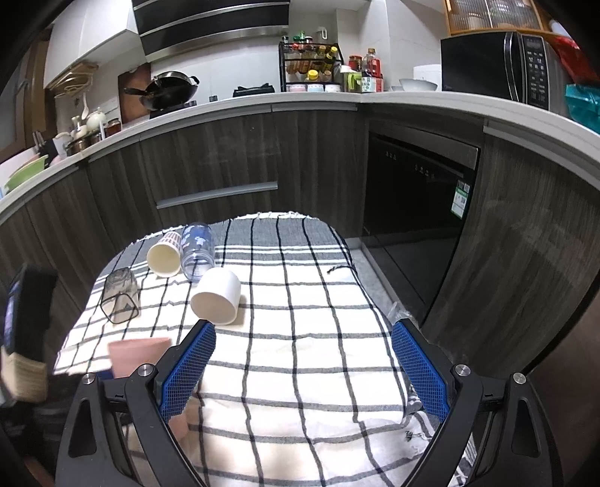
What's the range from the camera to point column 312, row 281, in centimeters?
Somewhere near 38.4 cm.
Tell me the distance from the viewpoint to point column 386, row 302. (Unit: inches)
36.4 in, roughly.
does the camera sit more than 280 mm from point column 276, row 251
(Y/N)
Y
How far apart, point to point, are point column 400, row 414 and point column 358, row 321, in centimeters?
The distance is about 14.3 cm.
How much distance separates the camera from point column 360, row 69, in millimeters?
Depth: 912 mm.
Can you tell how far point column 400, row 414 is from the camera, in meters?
0.195 m.
